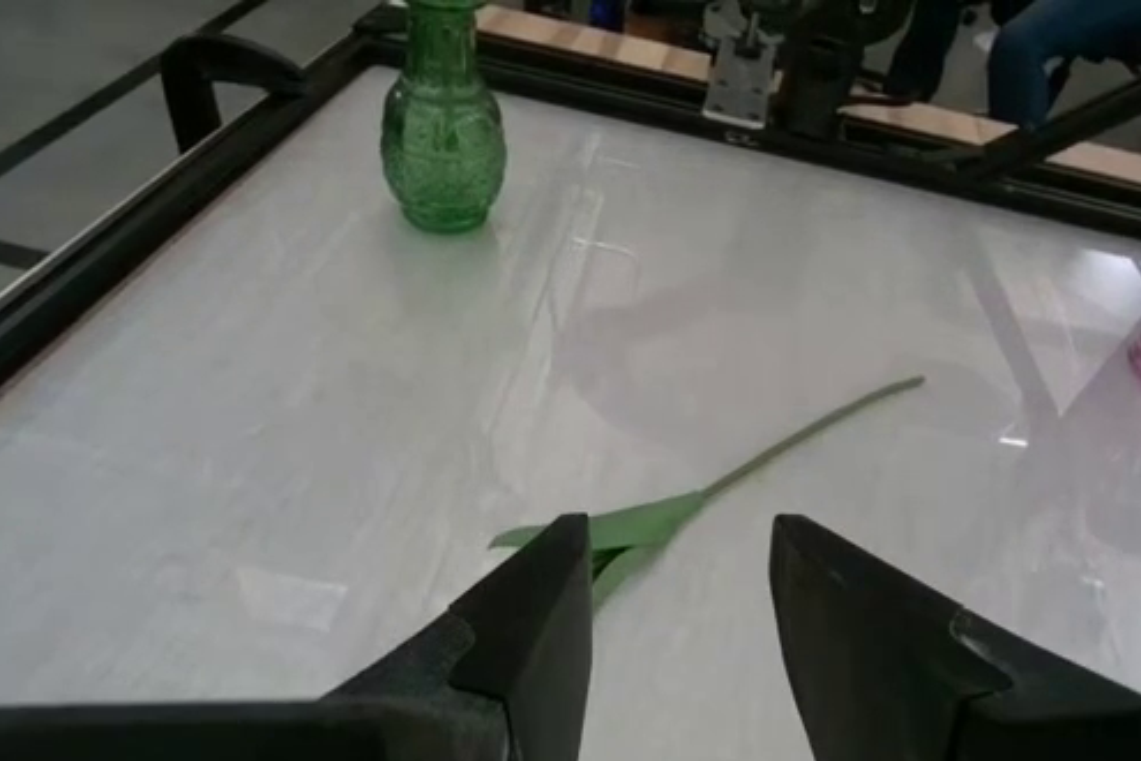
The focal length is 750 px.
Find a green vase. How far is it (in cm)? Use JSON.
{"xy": [446, 153], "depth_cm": 42.5}
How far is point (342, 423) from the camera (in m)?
0.352
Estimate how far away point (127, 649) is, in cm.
26.7
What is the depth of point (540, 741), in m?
0.069
